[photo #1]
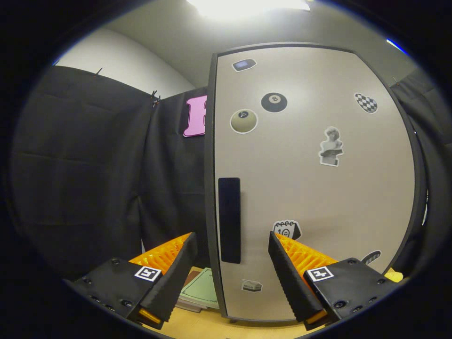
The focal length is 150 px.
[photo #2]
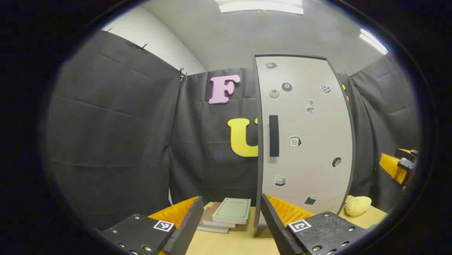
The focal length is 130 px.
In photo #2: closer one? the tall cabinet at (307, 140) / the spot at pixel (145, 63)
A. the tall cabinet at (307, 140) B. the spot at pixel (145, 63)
A.
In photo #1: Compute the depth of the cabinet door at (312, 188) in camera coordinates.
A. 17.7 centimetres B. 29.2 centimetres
A.
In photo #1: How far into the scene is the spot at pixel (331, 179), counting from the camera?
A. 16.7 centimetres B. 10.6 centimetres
A.
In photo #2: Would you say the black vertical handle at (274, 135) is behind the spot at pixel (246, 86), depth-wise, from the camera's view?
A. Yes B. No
B.
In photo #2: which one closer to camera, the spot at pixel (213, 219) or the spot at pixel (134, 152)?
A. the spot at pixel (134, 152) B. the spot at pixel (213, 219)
B.
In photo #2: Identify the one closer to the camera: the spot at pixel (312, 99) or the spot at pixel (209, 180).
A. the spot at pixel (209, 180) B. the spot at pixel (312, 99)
B.
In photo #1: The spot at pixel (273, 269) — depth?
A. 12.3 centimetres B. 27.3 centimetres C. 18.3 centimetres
C.
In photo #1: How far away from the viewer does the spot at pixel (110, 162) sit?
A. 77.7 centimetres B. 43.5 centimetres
A.
